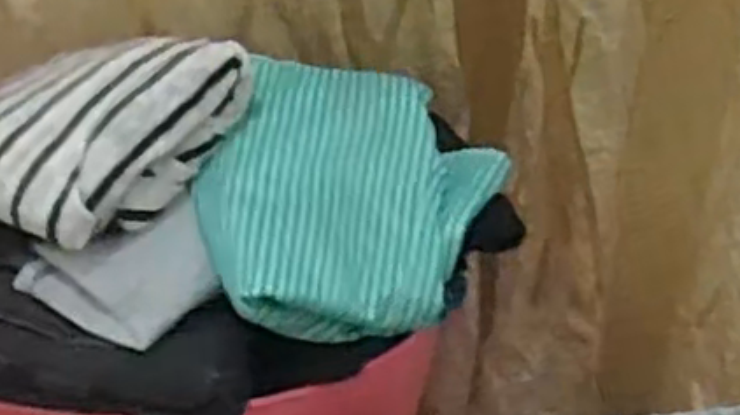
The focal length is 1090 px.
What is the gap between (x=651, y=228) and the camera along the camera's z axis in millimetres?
978

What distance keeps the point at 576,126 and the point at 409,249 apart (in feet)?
0.71

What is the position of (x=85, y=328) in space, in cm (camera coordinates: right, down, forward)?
(-18.3, 7.8, 69.7)

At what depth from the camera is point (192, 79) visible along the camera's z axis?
72.6 cm

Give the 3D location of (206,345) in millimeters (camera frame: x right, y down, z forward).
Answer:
(-106, 89, 700)

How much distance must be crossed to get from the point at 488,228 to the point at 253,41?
0.30m

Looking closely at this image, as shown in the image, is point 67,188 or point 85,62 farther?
point 85,62

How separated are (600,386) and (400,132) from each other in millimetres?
341

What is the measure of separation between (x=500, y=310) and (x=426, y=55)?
0.25 m

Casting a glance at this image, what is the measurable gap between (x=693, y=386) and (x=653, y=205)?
16.7 centimetres

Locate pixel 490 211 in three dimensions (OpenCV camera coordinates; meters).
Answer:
(0.085, 0.002, 0.775)

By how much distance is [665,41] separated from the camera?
927 mm

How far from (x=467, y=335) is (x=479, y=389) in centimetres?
5.8

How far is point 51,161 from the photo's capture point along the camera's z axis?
2.297ft

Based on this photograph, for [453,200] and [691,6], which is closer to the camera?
[453,200]

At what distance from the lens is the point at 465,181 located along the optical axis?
30.32 inches

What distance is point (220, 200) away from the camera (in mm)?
725

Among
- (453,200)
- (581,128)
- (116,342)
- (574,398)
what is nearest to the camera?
(116,342)

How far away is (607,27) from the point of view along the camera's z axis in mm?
818

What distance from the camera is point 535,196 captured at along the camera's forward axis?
92.8cm

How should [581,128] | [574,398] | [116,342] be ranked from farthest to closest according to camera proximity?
[574,398]
[581,128]
[116,342]

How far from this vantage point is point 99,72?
2.426 ft
